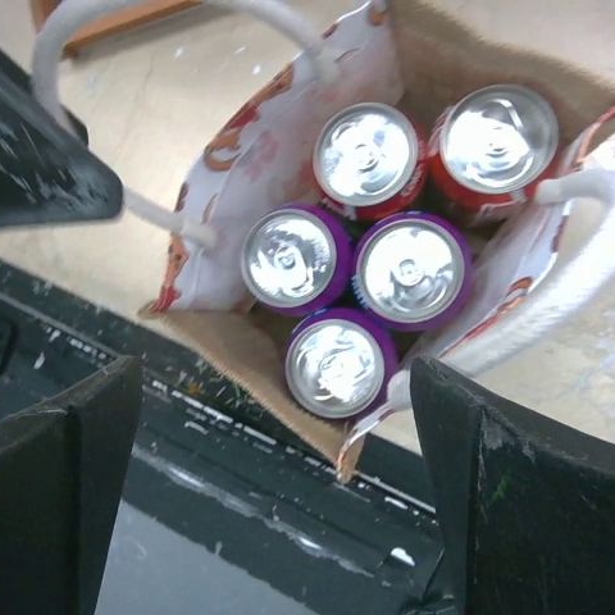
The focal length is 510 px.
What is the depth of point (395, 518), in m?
0.383
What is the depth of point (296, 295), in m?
0.280
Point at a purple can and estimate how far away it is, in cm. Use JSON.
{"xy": [341, 355], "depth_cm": 27.5}
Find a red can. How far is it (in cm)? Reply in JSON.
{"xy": [369, 150], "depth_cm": 26.5}
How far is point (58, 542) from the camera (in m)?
0.094
